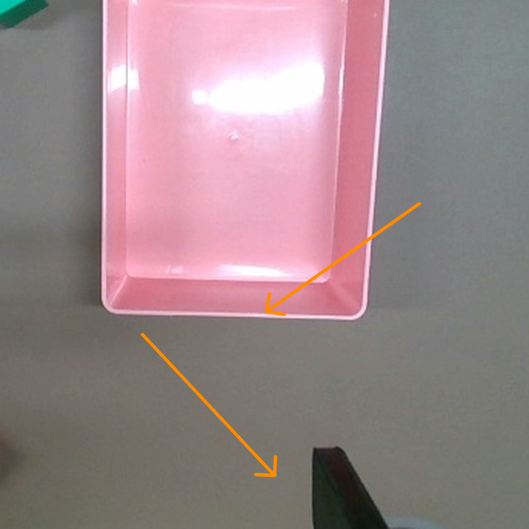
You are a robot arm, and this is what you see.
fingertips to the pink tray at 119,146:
0.449 m
